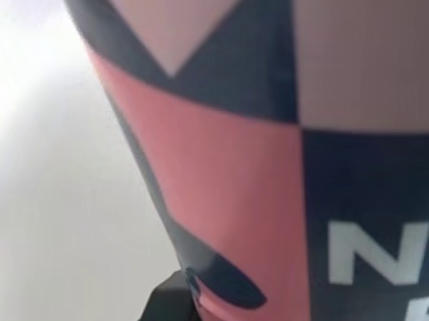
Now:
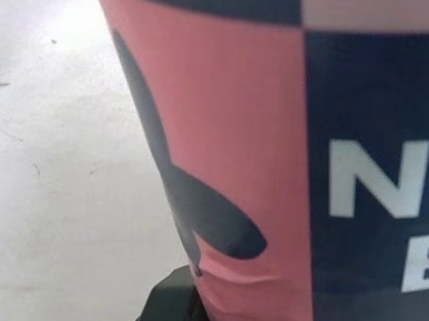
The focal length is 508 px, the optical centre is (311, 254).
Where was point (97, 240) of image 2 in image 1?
hidden
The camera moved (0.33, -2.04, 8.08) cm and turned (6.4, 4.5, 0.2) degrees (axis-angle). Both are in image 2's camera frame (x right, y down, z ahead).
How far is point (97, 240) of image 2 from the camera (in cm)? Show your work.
Match in image 1: hidden, so can't triangulate
Depth by eye ≈ 14.1 cm
